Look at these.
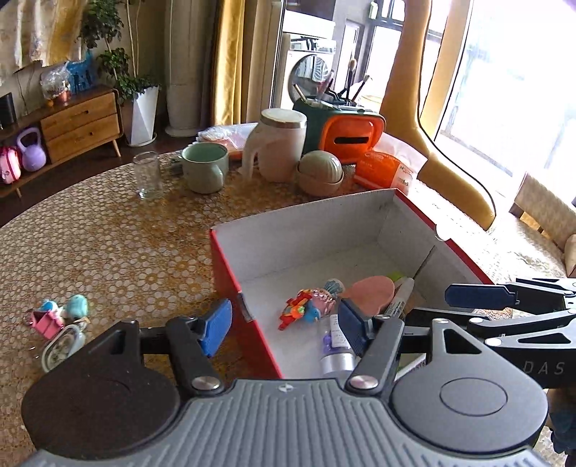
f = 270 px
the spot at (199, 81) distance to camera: 58.0 in
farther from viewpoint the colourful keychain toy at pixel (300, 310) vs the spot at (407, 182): the spot at (407, 182)
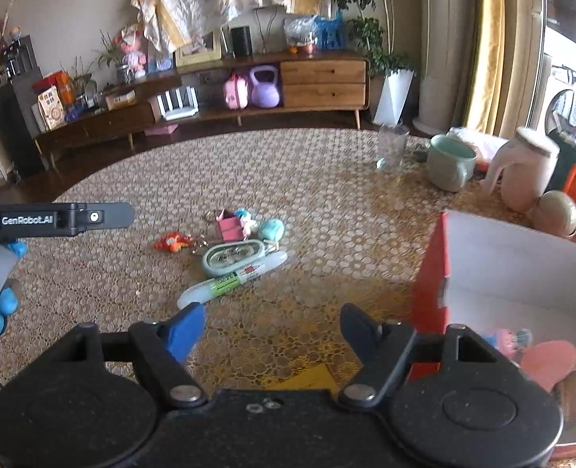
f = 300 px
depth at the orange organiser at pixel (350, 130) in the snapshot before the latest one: 21.4 in
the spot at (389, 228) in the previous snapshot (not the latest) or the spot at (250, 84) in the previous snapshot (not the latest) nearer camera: the spot at (389, 228) in the previous snapshot (not the latest)
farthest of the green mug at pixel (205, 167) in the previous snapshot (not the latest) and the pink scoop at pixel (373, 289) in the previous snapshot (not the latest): the green mug
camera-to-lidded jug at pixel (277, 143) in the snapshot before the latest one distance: 18.6 in
